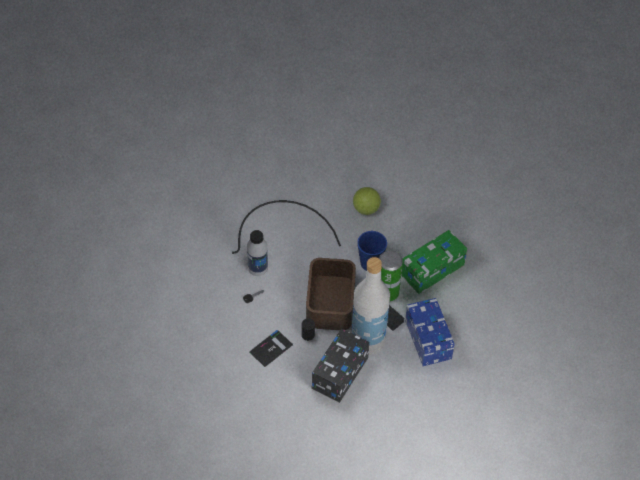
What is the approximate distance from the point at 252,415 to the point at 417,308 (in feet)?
1.422

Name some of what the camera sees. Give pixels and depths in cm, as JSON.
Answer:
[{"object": "bottle", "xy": [371, 307], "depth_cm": 285.6}]

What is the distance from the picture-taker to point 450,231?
3.123 meters

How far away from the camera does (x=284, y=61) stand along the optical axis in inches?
138.66

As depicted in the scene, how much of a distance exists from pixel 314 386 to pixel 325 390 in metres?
0.028

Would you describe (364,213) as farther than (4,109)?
No

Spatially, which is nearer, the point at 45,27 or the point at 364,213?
the point at 364,213

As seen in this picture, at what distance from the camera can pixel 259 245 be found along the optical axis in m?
3.045

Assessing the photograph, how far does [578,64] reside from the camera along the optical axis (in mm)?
3529

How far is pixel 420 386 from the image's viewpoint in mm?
2964

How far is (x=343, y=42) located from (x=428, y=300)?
872 mm

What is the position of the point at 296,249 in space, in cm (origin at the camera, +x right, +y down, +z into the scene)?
(-5.5, 2.2, 317.4)

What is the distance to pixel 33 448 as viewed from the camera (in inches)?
112.79

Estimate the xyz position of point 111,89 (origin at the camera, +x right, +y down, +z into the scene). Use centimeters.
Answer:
(-53.1, -38.3, 345.8)

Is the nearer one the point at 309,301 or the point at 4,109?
the point at 309,301

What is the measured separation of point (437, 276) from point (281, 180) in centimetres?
46.8

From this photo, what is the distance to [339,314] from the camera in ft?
9.817

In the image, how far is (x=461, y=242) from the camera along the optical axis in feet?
10.188
